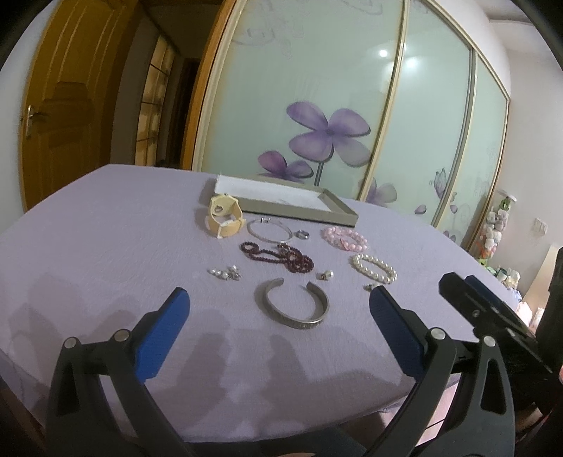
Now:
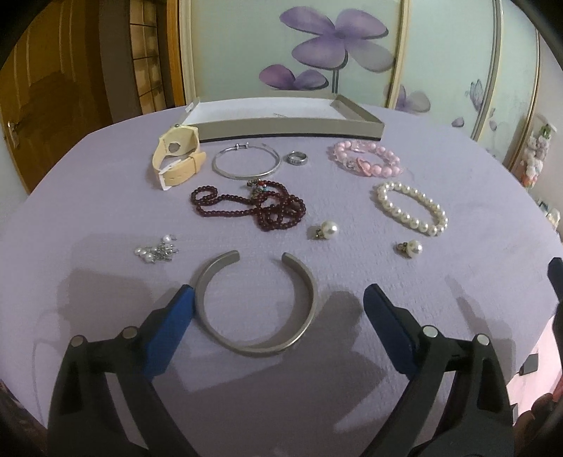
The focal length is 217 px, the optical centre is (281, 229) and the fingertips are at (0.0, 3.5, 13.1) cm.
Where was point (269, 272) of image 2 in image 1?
[300, 292]
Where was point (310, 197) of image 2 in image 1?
[314, 258]
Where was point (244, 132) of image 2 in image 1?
[265, 211]
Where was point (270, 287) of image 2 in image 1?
[302, 298]
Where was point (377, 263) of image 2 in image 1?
[355, 293]
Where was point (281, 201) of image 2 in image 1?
[299, 258]
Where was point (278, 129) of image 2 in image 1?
[287, 212]
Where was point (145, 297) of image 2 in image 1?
[226, 297]
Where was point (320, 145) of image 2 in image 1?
[315, 228]
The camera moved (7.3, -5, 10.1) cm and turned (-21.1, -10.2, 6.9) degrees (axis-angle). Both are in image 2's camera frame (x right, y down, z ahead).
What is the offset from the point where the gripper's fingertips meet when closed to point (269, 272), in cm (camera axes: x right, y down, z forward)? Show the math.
Match in image 1: (300, 292)
Lens distortion: small
Corrected for the turn = (300, 292) rotated by (21.1, 10.2, -6.9) degrees = (342, 206)
Shift in x = 342 − 269 = 73 px
Pixels from centre = 342 − 281 = 61 px
Depth = (focal length × move right − pixels from centre × move ahead) ÷ shift = (217 × 7.3 − 61 × 10.1) ÷ 73 = (1584.1 − 616.1) ÷ 73 = 968 ÷ 73 = 13.3 cm
Right of the camera = (x − centre x) × depth ÷ focal length = (269 − 281) × 13.3 ÷ 217 = -0.7 cm
Down from the camera = (y − centre y) × depth ÷ focal length = (272 − 229) × 13.3 ÷ 217 = 2.6 cm
From the fingertips = (right, down, depth) − fingertips = (-0.7, 2.6, 13.3) − (0.0, 3.5, 13.1) = (-0.7, -0.9, 0.2) cm
Between the fingers? yes
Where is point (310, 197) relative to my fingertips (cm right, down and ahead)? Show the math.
Match in image 1: (314, 258)
Lens distortion: small
Corrected for the turn = (314, 258) rotated by (21.1, 10.2, -6.9) degrees = (355, 169)
Shift in x = 355 − 310 = 45 px
Pixels from centre = 355 − 281 = 74 px
Depth = (focal length × move right − pixels from centre × move ahead) ÷ shift = (217 × 7.3 − 74 × 10.1) ÷ 45 = (1584.1 − 747.4) ÷ 45 = 836.7 ÷ 45 = 18.6 cm
Right of the camera = (x − centre x) × depth ÷ focal length = (310 − 281) × 18.6 ÷ 217 = 2.5 cm
Down from the camera = (y − centre y) × depth ÷ focal length = (197 − 229) × 18.6 ÷ 217 = -2.7 cm
From the fingertips = (right, down, depth) − fingertips = (2.5, -2.7, 18.6) − (0.0, 3.5, 13.1) = (2.5, -6.2, 5.5) cm
Between the fingers? no
